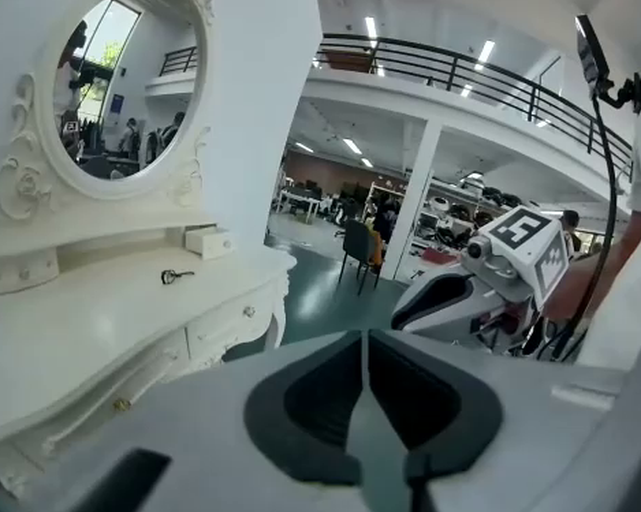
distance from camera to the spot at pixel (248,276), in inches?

The distance from the camera to the spot at pixel (248,276) is 24.8 inches.

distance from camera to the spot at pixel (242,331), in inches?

The distance from the camera to the spot at pixel (242,331) is 25.2 inches.

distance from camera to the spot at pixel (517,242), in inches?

The distance from the camera to the spot at pixel (517,242) is 5.5 inches.

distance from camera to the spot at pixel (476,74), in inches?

The distance from the camera to the spot at pixel (476,74) is 76.4 inches.

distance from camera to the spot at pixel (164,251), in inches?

The distance from the camera to the spot at pixel (164,251) is 24.0 inches.

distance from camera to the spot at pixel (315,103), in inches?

The distance from the camera to the spot at pixel (315,103) is 129.3 inches.

